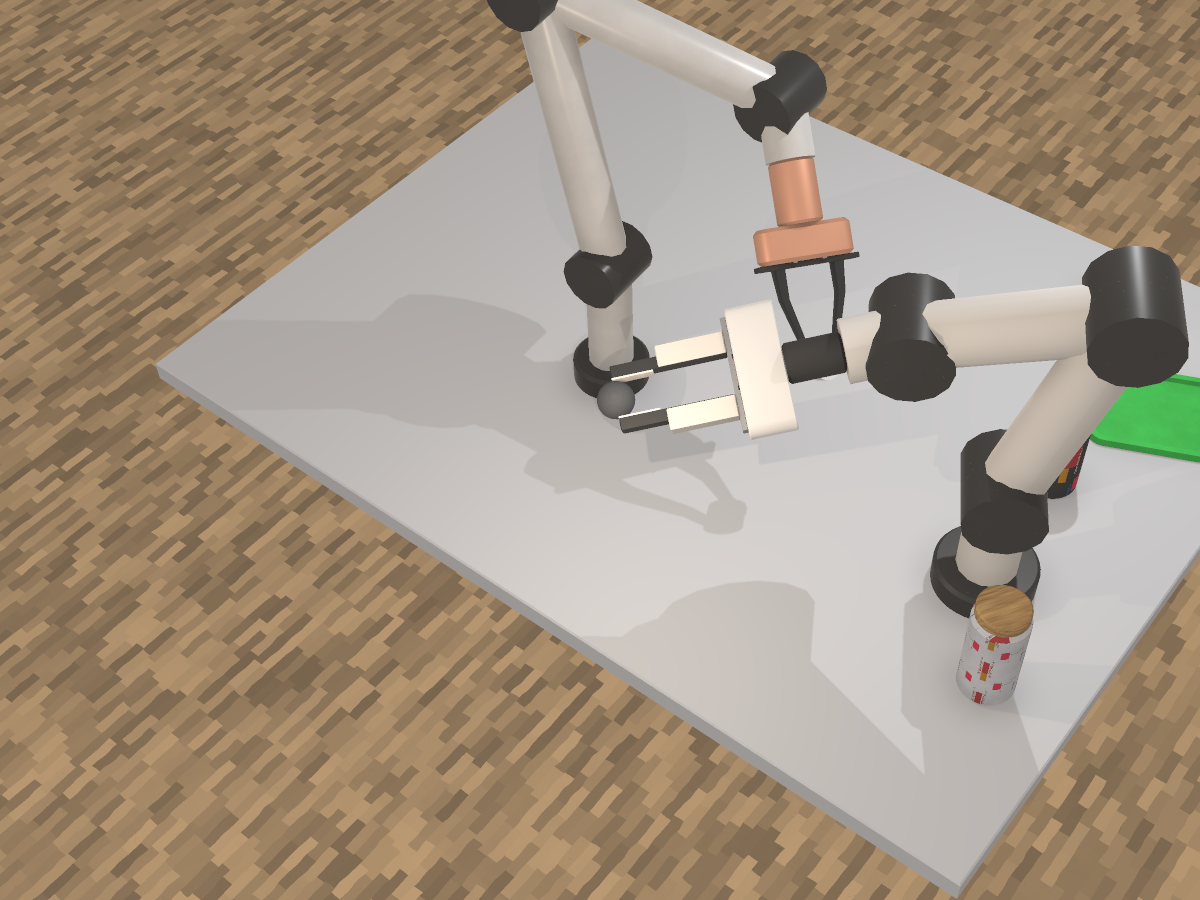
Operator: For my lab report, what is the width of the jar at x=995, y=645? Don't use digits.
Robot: Six centimetres
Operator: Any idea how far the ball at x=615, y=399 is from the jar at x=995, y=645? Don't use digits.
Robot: Forty-six centimetres
